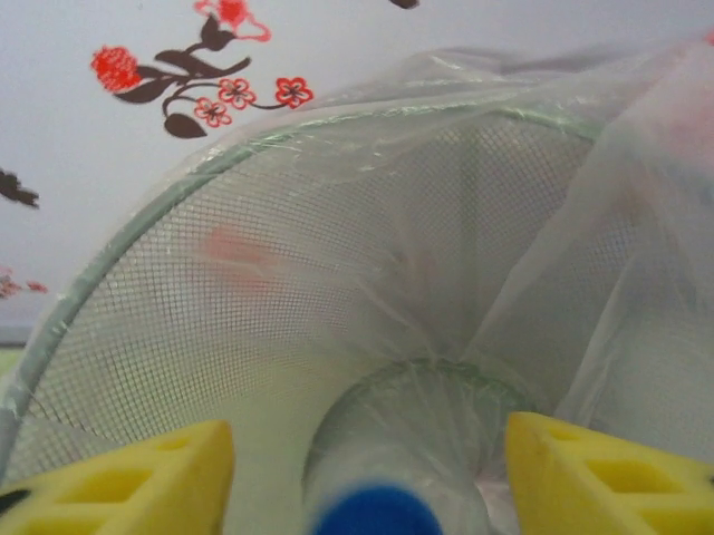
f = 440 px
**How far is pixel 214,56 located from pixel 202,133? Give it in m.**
0.056 m

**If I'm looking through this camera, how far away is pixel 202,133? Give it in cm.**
26.8 cm

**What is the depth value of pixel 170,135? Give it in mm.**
272 mm

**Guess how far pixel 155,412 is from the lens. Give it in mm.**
207 mm

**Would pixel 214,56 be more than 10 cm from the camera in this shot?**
yes

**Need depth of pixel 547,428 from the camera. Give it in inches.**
3.2 in

